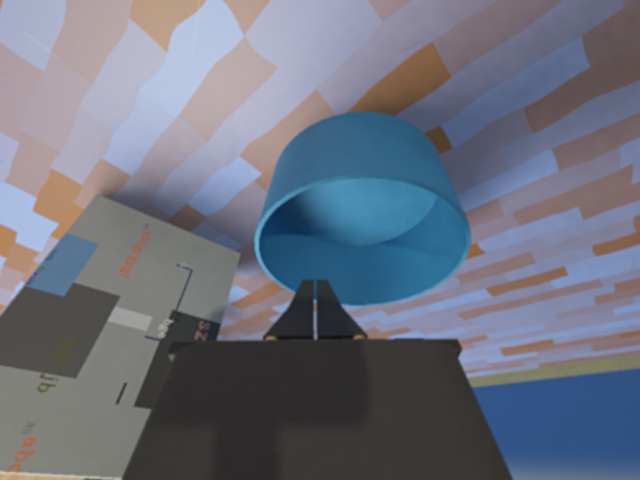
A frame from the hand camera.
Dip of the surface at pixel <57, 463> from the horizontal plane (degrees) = 90
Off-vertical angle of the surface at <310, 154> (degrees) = 2
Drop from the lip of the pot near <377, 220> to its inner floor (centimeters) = 5.9
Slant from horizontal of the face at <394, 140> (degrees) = 88
